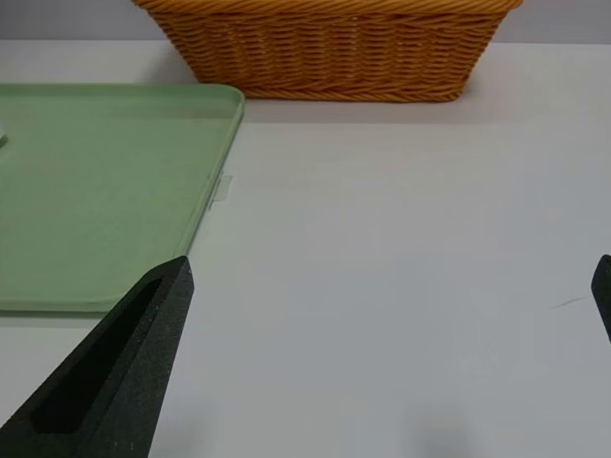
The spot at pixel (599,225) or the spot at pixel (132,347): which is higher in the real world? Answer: spot at pixel (132,347)
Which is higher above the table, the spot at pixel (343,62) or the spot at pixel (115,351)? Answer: spot at pixel (115,351)
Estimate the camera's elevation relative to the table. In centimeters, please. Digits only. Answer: 18.8
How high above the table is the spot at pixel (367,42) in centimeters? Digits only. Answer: 5.5
